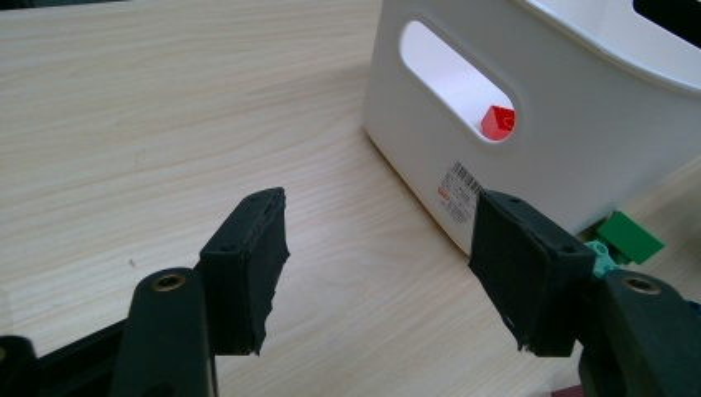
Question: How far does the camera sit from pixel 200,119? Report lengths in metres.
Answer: 0.274 metres

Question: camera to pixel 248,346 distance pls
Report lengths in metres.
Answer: 0.076 metres

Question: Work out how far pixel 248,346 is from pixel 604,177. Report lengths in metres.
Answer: 0.150 metres

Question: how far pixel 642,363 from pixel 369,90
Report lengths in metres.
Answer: 0.227 metres

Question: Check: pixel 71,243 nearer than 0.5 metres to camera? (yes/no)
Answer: Yes

